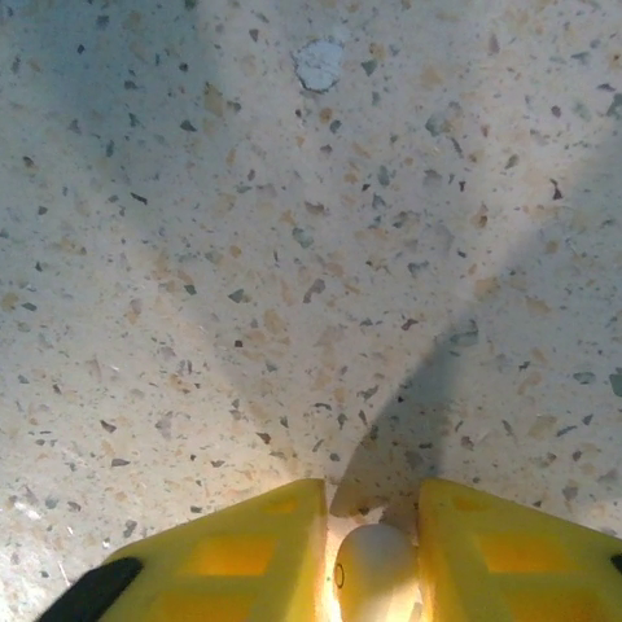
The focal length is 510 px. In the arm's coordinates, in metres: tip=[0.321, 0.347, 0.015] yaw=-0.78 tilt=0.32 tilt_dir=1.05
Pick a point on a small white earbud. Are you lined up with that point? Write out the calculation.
Small white earbud: pixel (377, 570)
Spot straight below the gripper: (372, 504)
Error right in the picture ~ 0.001 m
Error up in the picture ~ -0.004 m
Picture right, in the arm's axes = (cos(yaw), sin(yaw)) = (cos(-0.78), sin(-0.78)) = (0.711, -0.703)
Picture up, in the arm's axes = (-sin(yaw), cos(yaw)) = (0.703, 0.711)
Move = error right * picture right + error up * picture up = 0.001 * (0.711, -0.703) + (-0.004) * (0.703, 0.711) = (-0.002, -0.004) m
Target = tip + move = (0.321, 0.347) + (-0.002, -0.004) = (0.319, 0.343) m
Distance to move = sqrt((-0.002)**2 + (-0.004)**2) = 0.004 m
Lined up (within 0.02 m)? 0.004 < 0.02, so yes
